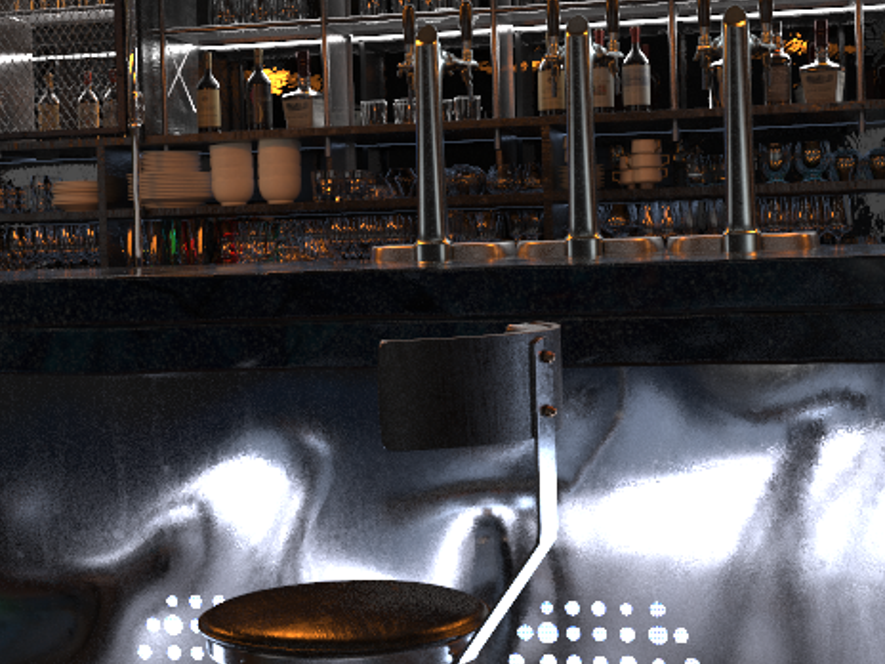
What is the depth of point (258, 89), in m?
5.73
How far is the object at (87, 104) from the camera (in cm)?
597.4
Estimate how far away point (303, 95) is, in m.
5.69
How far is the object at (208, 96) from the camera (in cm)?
584.9
